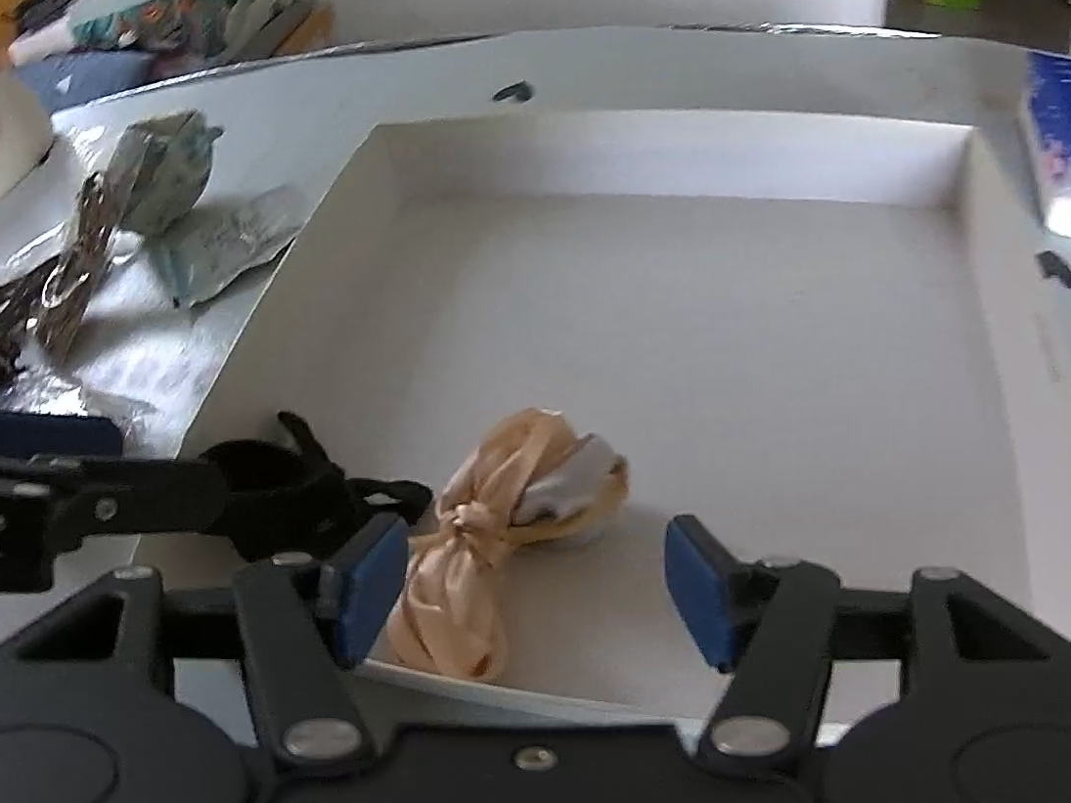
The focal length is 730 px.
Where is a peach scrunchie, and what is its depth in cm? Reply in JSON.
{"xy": [447, 626], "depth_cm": 20.6}
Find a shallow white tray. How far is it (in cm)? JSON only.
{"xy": [806, 326], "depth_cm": 30.0}
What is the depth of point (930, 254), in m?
0.313
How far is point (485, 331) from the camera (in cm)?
33.0
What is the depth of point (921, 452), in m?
0.251
